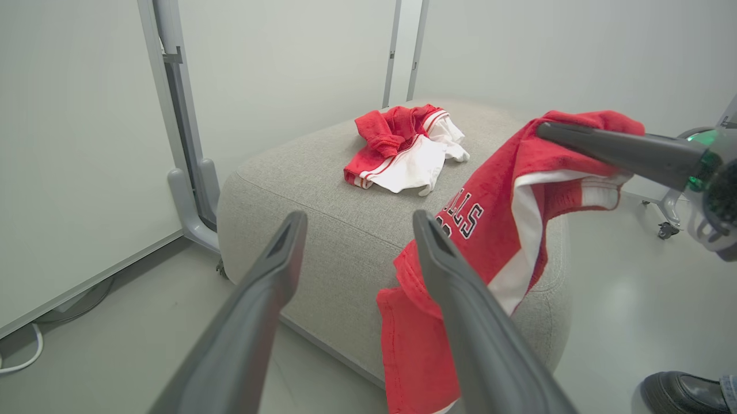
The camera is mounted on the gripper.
depth from camera for point (x=632, y=250)
Don't use digits.
Answer: ninety-four centimetres
depth check: point (x=254, y=152) beyond point (x=200, y=219)? Write 1 for yes and 0 for no.
Answer: 1
Need to know if point (x=353, y=23) is further from the camera than point (x=243, y=189). Write 1 for yes and 0 for no.
Answer: 1
Is point (x=377, y=172) in excess of 20 centimetres from the lens? Write 1 for yes and 0 for no.
Answer: 1
I'm wondering how far point (x=273, y=64) is from point (x=353, y=23). Don't use digits.
Answer: forty-five centimetres
